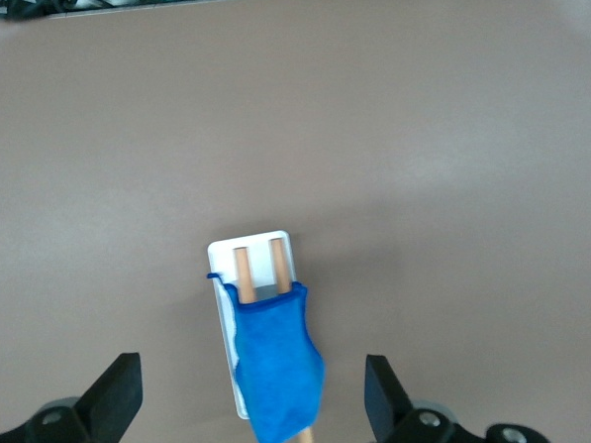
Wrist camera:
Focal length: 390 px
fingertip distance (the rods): 22 cm.
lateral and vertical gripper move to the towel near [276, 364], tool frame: 1 cm to the right, 9 cm down.
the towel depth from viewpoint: 39 cm.
